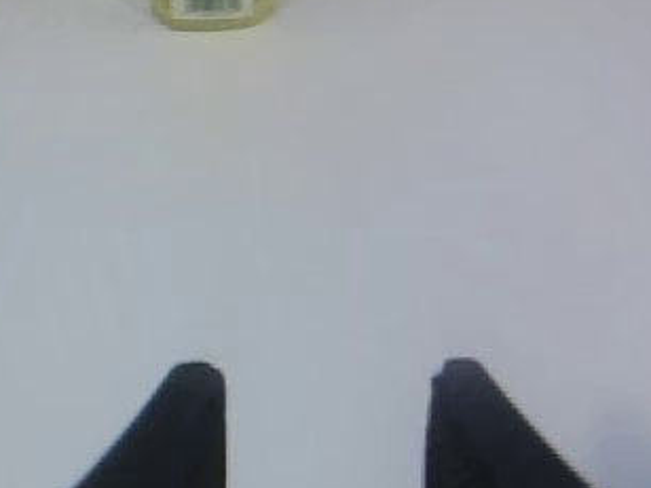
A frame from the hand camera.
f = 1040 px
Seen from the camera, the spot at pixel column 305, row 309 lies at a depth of 40 centimeters.
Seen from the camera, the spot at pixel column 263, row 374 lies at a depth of 39 centimeters.
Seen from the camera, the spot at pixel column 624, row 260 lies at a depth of 43 centimeters.
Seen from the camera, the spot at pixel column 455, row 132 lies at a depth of 46 centimeters.
